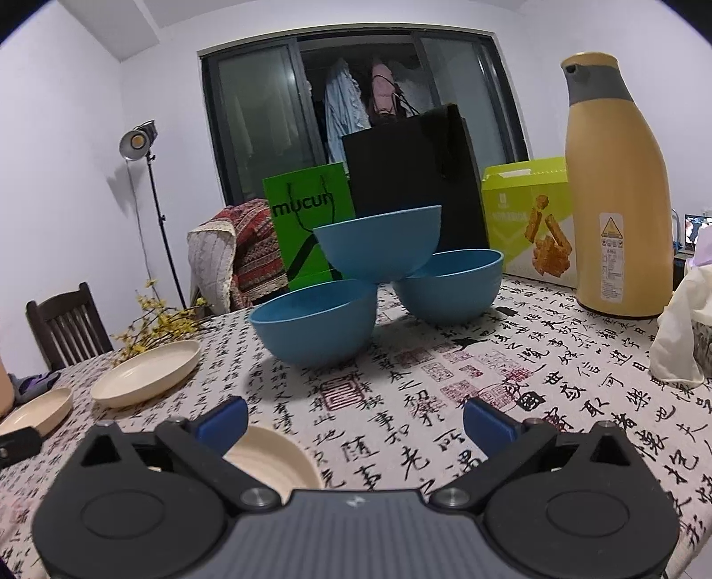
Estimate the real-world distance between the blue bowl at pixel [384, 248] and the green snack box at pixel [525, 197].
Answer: 0.295 meters
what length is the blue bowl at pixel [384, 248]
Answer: 0.124 meters
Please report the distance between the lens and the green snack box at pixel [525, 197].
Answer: 0.447 meters
